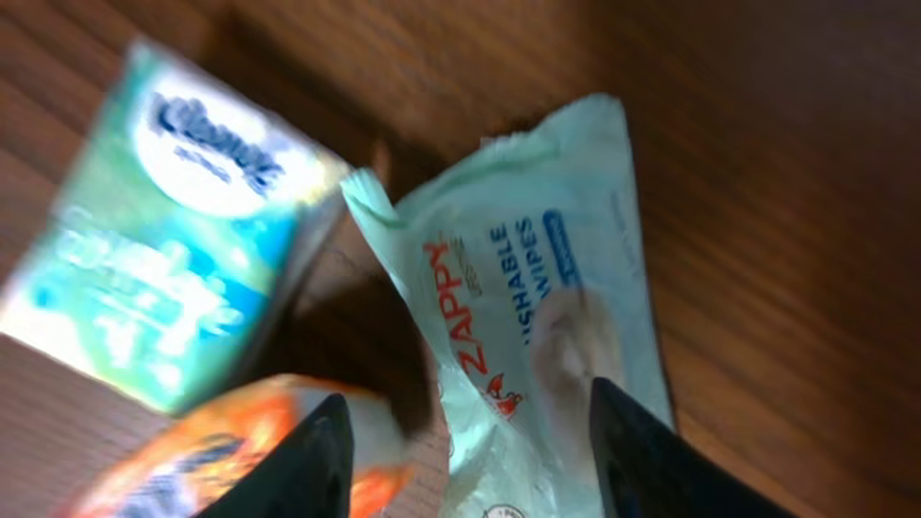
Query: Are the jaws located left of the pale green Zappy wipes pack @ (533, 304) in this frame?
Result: Yep.
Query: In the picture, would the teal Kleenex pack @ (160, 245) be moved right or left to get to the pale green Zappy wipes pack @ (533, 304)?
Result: Right.
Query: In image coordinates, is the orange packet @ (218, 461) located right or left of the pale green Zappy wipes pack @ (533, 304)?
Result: Left.
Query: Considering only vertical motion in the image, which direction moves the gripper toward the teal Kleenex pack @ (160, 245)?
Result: Up.
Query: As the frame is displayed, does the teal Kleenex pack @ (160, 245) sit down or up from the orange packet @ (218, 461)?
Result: Up.
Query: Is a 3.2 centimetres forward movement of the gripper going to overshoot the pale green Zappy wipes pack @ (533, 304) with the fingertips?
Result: Yep.
